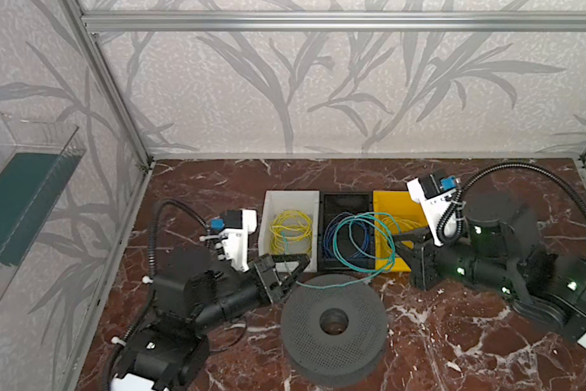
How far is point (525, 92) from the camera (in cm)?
114.4
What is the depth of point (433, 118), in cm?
119.7
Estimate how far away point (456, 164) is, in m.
1.234
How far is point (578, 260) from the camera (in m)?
0.493
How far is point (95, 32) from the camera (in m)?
0.974
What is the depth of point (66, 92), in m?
0.955
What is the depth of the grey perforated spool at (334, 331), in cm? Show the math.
Opposite edges: (281, 331), (387, 331)
True span: about 19.5 cm
Apparent span = 387 - 281 = 106 px
Focal length: about 470 px
Distance from the camera = focal length * true span / apparent span = 470 * 19.5 / 106 = 86.5 cm
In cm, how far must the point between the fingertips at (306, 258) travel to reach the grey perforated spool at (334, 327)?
27.1
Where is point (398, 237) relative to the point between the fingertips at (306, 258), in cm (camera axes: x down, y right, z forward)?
-3.7, 13.5, -5.2
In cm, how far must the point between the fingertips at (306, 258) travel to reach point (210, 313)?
17.2
